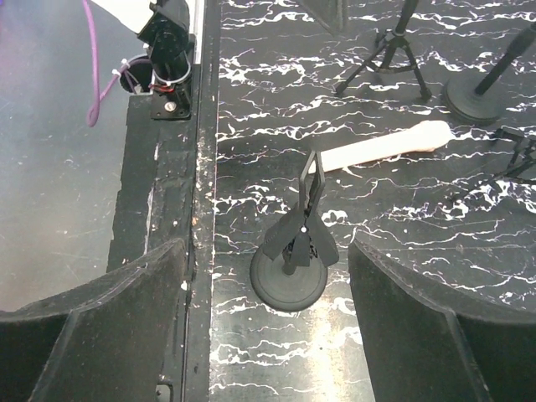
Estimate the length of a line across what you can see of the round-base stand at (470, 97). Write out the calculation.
Physical span ≈ 10.5 cm
Endpoints: (443, 90), (505, 106)
Span in the image = √((505 − 443)² + (106 − 90)²) = 64 px
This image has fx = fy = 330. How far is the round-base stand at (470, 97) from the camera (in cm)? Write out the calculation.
Distance = focal length × physical span / span in the image = 330 × 10.5 / 64 = 54.1 cm
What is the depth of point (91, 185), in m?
0.526
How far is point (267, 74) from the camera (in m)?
0.607
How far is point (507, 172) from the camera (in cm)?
50.0
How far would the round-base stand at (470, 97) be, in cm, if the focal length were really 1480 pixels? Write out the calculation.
Distance = focal length × physical span / span in the image = 1480 × 10.5 / 64 = 242.8 cm
